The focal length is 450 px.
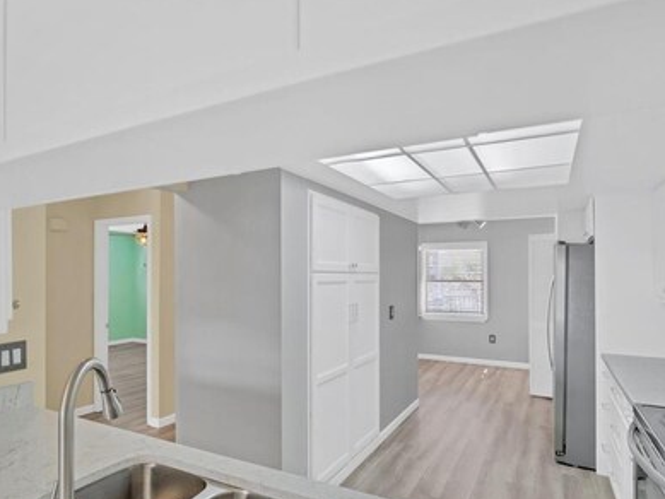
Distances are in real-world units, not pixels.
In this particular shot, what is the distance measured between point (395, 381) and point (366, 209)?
71.1 inches

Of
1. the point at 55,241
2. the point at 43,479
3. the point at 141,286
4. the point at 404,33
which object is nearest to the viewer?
the point at 404,33

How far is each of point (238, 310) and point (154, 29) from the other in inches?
89.5

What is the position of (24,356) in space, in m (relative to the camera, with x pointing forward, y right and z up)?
(1.93, -1.41, -0.49)

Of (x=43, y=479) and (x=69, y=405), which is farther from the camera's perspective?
(x=43, y=479)

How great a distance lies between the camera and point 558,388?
12.1ft

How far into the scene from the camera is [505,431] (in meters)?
4.38

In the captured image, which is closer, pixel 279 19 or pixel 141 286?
pixel 279 19

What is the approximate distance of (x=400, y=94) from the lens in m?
0.62

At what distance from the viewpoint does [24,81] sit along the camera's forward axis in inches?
34.2

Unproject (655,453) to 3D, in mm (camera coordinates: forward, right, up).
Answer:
(1700, 1216, -779)

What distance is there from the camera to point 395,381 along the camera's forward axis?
4490 mm

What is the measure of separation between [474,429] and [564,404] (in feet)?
3.51

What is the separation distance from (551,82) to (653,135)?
77.9 inches

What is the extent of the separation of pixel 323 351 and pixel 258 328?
576 millimetres

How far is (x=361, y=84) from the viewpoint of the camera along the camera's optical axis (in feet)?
1.94

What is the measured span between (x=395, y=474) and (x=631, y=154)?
2639mm

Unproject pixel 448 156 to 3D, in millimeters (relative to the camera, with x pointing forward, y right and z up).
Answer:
(3126, 774, 615)

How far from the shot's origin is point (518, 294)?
7599 mm

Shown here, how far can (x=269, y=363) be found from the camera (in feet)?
8.86

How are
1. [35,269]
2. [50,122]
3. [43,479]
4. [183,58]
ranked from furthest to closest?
[35,269] > [43,479] > [50,122] > [183,58]

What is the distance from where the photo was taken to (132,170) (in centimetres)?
100
